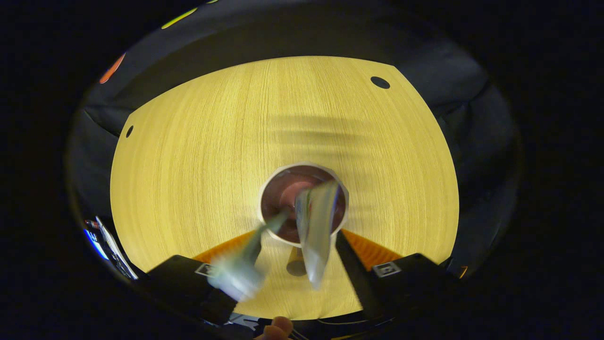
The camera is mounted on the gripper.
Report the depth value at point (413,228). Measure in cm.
Maybe 24.5 cm.

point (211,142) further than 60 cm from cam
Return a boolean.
false

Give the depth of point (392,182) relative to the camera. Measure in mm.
276 mm or so.

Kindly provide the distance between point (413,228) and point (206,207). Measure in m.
Straight line: 0.443 m.

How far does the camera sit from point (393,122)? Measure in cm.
Around 30.8 cm.

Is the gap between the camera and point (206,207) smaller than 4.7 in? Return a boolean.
false

